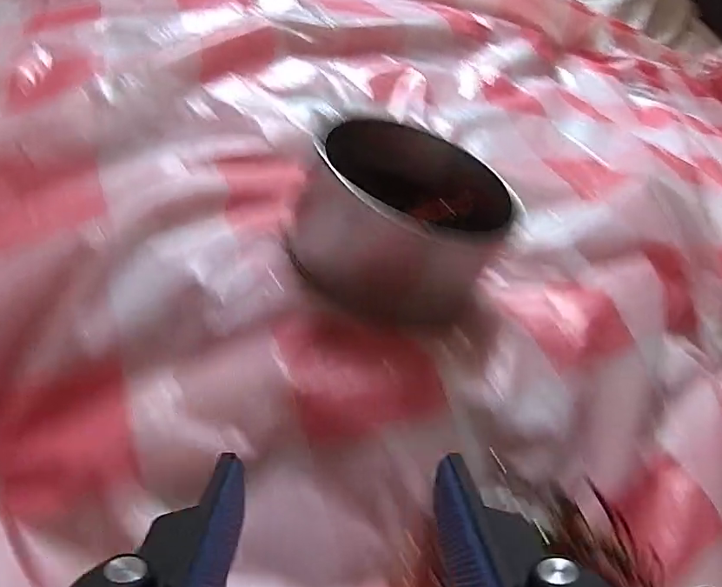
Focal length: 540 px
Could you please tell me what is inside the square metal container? The metal container is actually round rather than square, and something reddish can be seen inside it.
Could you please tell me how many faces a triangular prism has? A triangular prism has five faces.
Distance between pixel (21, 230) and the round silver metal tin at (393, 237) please Roughly 5.7 inches in a straight line.
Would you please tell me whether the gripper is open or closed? The gripper is open.
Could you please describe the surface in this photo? It is a shiny, wrinkled, plastic-looking covering with a red and white checked pattern.
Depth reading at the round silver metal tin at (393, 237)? Its depth is about 7.8 inches.
